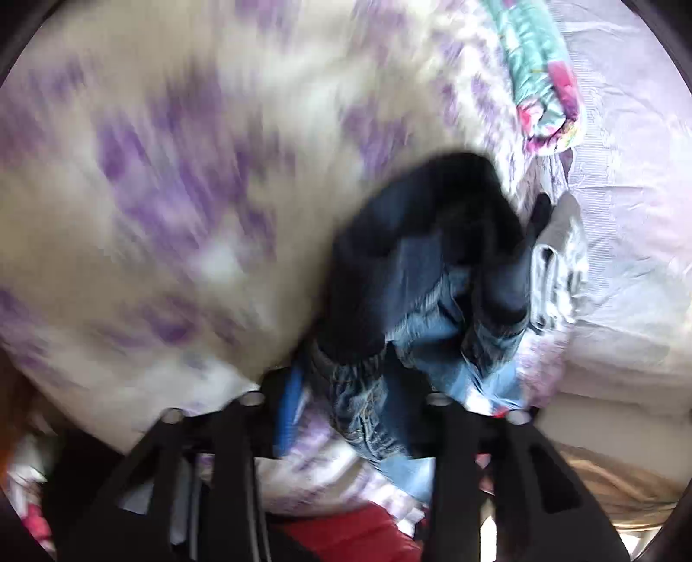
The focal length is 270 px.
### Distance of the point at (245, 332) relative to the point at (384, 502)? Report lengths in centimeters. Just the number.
32.5

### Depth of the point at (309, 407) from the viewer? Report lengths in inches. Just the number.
5.1

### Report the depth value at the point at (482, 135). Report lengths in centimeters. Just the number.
18.5

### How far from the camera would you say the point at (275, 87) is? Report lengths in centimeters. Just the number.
7.8

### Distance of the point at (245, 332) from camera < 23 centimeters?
Yes

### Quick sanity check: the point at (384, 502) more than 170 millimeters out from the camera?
Yes

